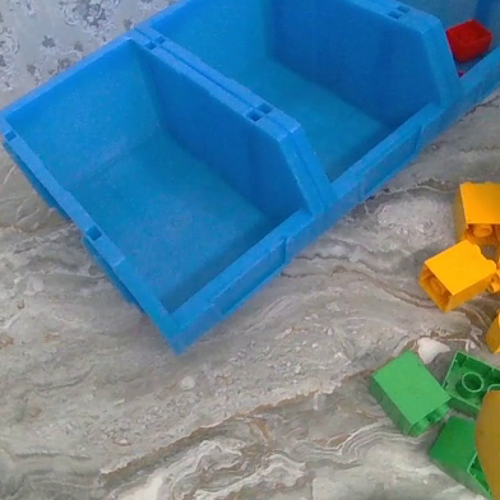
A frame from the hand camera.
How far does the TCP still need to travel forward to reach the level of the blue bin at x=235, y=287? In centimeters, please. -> 24.2
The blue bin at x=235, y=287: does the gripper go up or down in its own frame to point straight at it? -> down
